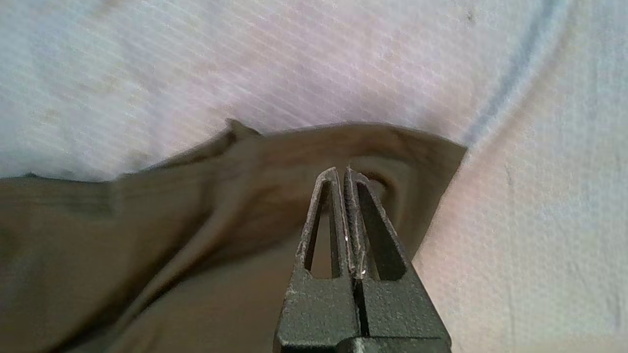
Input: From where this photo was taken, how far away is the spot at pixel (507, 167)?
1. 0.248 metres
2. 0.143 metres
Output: 1. 0.248 metres
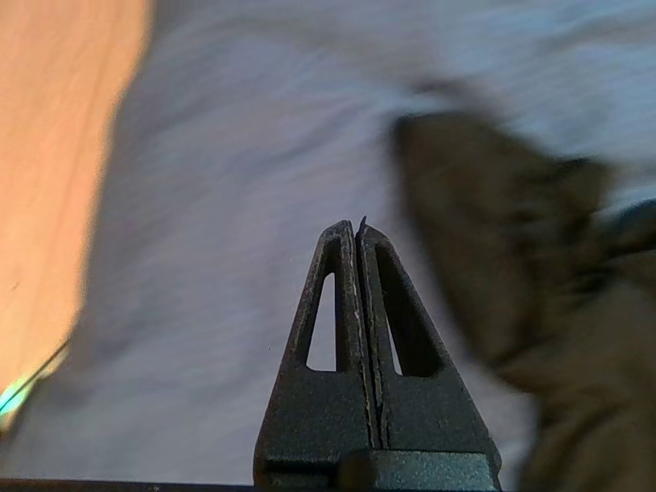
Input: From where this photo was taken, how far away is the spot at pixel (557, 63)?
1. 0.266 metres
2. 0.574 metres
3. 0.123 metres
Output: 1. 0.266 metres
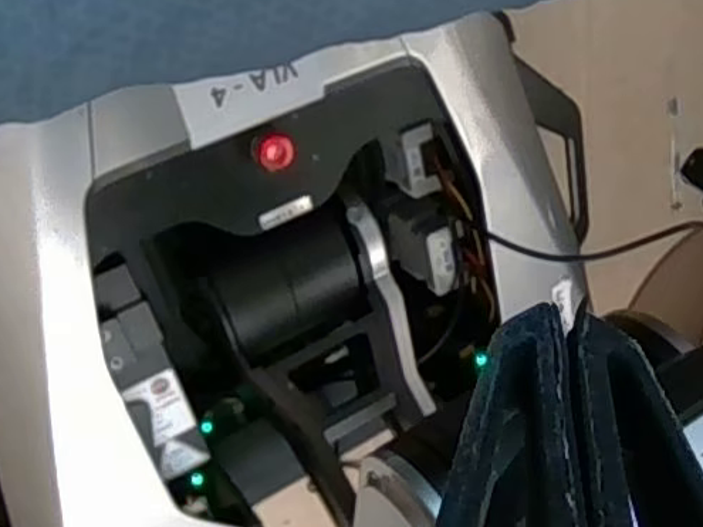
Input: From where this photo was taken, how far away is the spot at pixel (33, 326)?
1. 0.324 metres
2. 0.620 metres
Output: 2. 0.620 metres
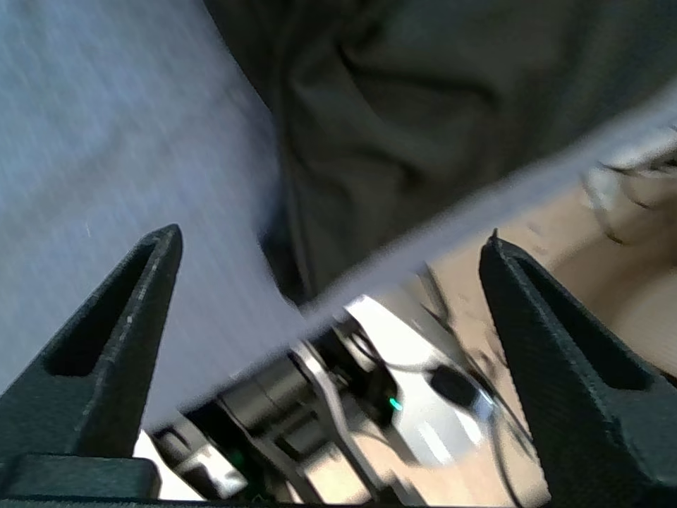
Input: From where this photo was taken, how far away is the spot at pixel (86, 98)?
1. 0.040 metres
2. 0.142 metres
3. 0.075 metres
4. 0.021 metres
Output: 2. 0.142 metres
